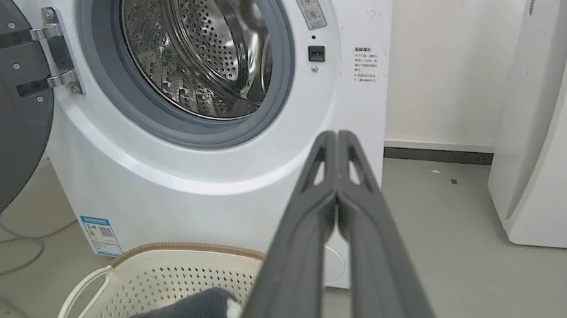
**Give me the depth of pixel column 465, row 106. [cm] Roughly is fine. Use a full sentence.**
From the viewpoint of this photo, pixel column 465, row 106 is 90 cm away.

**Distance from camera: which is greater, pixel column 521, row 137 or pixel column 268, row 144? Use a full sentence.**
Between pixel column 521, row 137 and pixel column 268, row 144, the object deeper in the scene is pixel column 521, row 137.

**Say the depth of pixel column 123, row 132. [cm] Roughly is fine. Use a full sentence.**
Pixel column 123, row 132 is at a depth of 62 cm.

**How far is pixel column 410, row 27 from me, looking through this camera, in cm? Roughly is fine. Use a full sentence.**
The distance from the camera to pixel column 410, row 27 is 83 cm.

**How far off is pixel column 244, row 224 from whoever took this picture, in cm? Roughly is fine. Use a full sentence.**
In camera coordinates, pixel column 244, row 224 has a depth of 63 cm.

